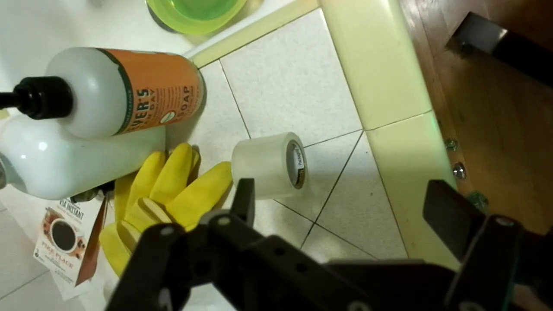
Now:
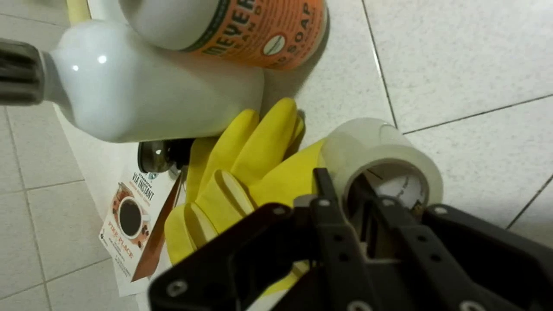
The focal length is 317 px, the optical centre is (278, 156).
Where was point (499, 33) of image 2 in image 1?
[302, 104]
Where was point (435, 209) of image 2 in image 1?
on the gripper
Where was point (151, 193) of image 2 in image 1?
[81, 214]
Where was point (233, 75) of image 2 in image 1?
[140, 131]
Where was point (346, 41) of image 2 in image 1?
[219, 100]
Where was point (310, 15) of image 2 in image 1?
[190, 92]
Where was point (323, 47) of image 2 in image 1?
[204, 103]
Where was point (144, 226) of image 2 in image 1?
[79, 241]
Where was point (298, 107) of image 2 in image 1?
[193, 144]
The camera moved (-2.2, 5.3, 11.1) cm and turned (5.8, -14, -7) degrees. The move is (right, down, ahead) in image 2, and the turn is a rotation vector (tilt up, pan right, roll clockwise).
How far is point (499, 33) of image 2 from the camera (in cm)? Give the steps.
Same point in image 1: (302, 104)
Lens distortion: small
With the camera's turn undone = (302, 104) rotated by (-5.8, 14, 7) degrees = (387, 143)
Shift in x = 387 - 499 = -112 px
Pixels from centre = 387 - 278 = 109 px
Depth = (focal length · move right - pixels from centre · move ahead) / shift = (317 · (-2.2) - 109 · 11.1) / (-112) = (-697.4 - 1209.9) / (-112) = -1907.3 / (-112) = 17.0 cm
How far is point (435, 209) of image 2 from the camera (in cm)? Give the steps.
Same point in image 1: it moves with the camera, so can't triangulate
Depth by eye ≈ 12.2 cm
